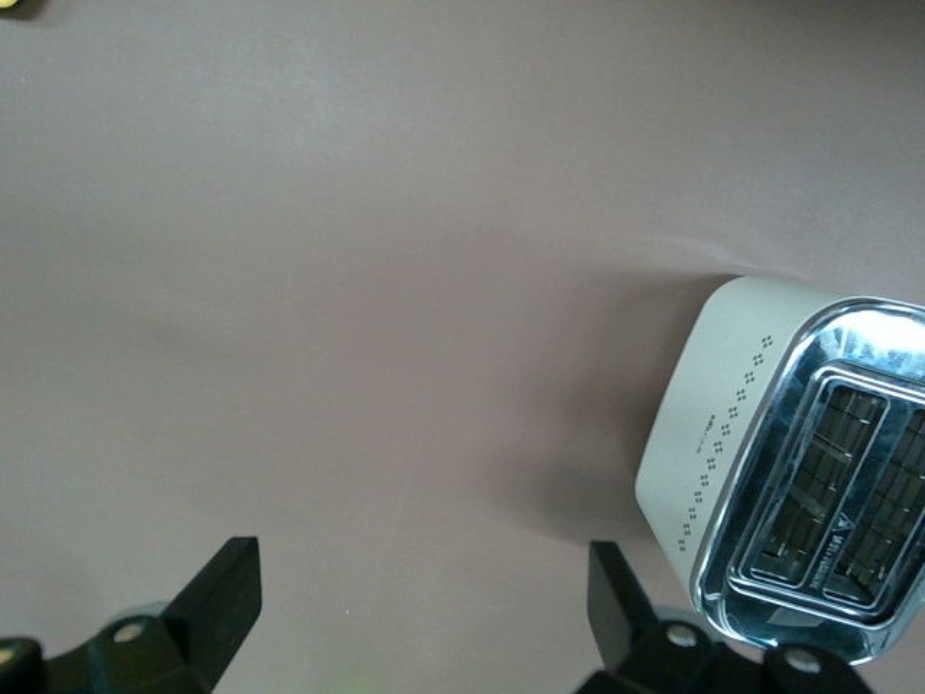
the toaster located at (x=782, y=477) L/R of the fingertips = right
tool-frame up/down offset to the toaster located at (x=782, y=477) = 46 millimetres down
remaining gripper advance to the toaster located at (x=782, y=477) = 189 millimetres
